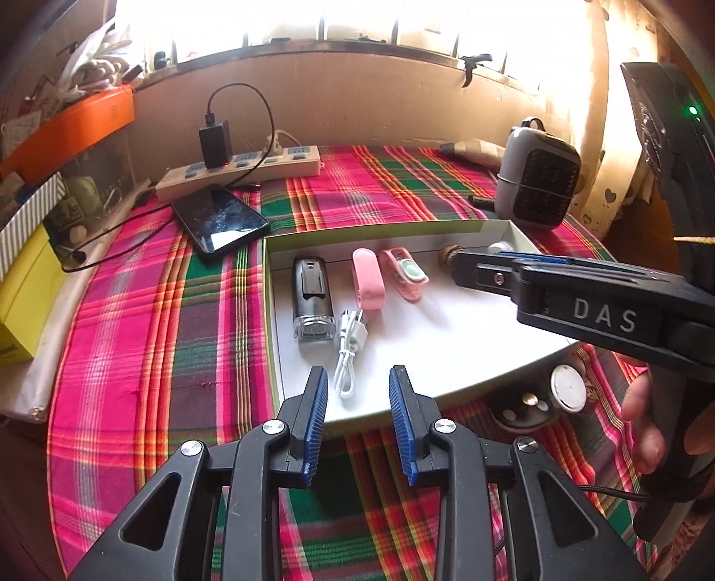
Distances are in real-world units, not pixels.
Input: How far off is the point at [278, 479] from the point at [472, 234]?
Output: approx. 25.6 cm
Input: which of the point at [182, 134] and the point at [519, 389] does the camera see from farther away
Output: the point at [182, 134]
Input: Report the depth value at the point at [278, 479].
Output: approx. 6.4 cm
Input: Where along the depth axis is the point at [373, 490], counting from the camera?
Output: approx. 12.3 cm
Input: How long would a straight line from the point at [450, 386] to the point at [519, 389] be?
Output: approx. 4.6 cm
